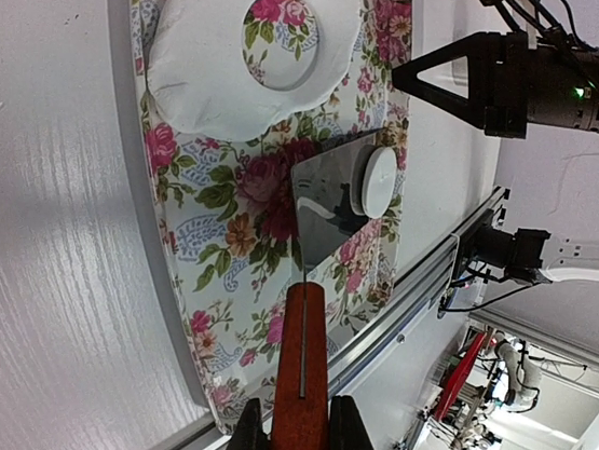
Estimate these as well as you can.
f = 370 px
What is the distance between the camera and the spot at 478,95, in m? Roughly is fine.
0.21 m

closer one? the spot at 500,182 / the spot at 287,183
the spot at 287,183

Please report the distance between the lens and the spot at 304,201. Use m. Roughly is fine.
0.21 m

